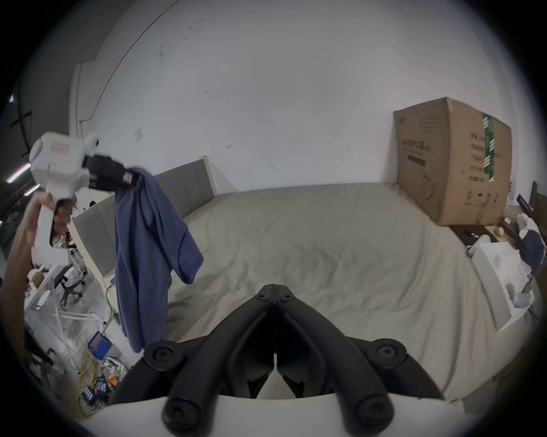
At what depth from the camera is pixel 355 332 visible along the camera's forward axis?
0.783ft

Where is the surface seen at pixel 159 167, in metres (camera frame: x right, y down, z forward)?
(-1.383, -0.621, 1.600)

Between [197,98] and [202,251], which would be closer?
[202,251]

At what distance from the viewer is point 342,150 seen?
97.7 centimetres

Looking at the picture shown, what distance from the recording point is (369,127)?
83.8cm

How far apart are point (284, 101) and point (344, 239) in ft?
3.248

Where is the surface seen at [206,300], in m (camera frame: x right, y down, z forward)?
(-0.180, 0.221, 0.378)

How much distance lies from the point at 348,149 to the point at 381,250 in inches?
31.62

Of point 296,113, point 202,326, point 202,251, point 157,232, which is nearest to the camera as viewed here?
point 157,232

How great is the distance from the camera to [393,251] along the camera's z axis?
0.399m

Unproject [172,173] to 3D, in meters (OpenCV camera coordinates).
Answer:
(-0.725, -0.327, 0.998)

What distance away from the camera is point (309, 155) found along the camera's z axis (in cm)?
107.2

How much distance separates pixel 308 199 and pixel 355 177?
0.448 meters

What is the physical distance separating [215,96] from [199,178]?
72.3 centimetres

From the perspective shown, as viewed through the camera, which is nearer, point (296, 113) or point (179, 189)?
point (296, 113)

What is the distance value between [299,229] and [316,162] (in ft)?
2.184

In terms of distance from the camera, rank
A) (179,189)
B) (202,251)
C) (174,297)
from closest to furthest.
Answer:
(174,297), (202,251), (179,189)

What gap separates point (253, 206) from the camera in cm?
95.1

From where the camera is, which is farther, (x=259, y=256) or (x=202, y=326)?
(x=259, y=256)

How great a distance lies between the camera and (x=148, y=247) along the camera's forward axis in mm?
247

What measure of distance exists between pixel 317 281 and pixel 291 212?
0.443 metres

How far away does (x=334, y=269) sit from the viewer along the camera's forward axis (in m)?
0.404

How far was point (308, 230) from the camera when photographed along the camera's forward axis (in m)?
0.605
